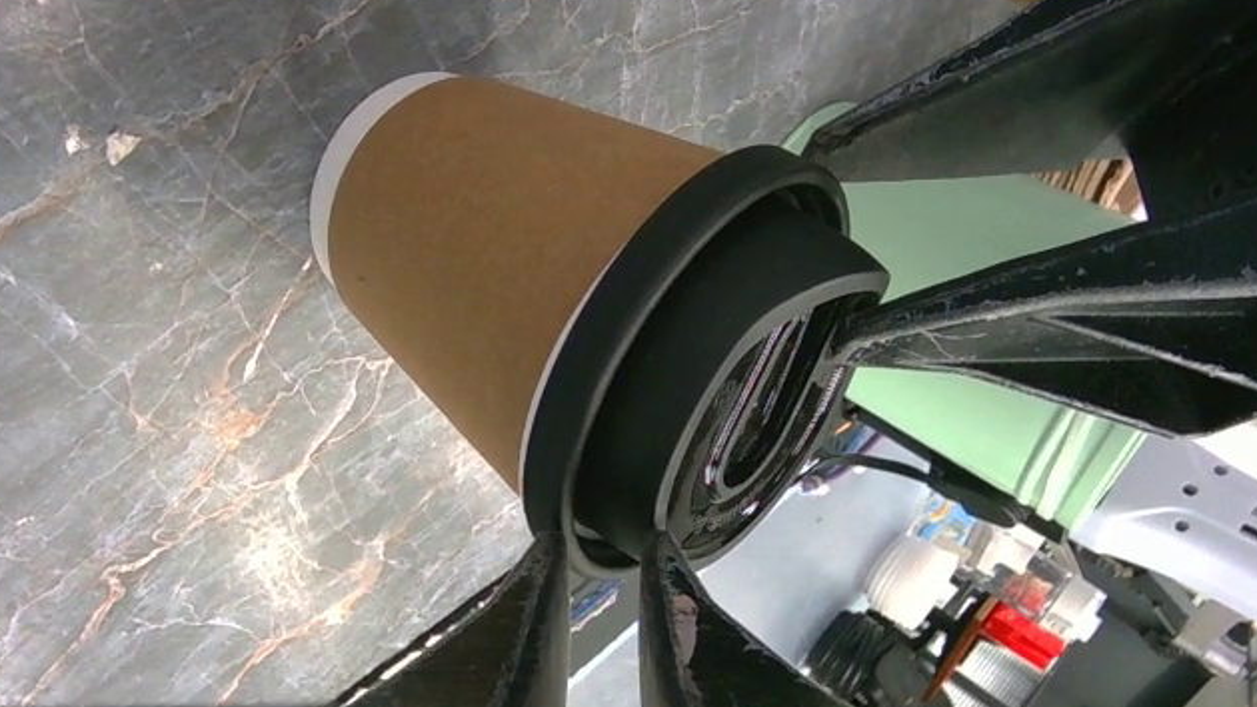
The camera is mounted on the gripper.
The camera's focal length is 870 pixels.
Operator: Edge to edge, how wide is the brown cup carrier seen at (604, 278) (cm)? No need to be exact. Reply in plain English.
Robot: The brown cup carrier seen at (604, 278) is roughly 7cm across.
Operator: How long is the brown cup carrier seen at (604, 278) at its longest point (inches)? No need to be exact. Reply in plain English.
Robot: Measured end to end, the brown cup carrier seen at (604, 278) is approximately 4in.
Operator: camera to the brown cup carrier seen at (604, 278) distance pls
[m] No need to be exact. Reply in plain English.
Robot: In camera coordinates, the brown cup carrier seen at (604, 278) has a depth of 0.13m.
